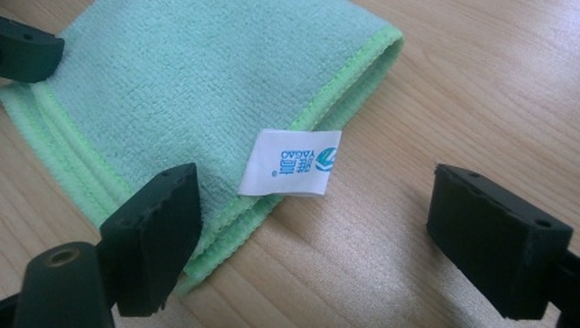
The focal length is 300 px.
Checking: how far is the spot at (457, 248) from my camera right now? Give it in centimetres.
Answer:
7.7 centimetres
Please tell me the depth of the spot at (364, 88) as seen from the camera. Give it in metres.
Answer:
0.106 metres
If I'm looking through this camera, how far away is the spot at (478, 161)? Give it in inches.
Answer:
4.4 inches
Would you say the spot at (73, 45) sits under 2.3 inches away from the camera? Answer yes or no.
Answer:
no
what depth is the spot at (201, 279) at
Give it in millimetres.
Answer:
95 millimetres
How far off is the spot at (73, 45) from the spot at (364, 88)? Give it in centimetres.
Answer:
12.1 centimetres
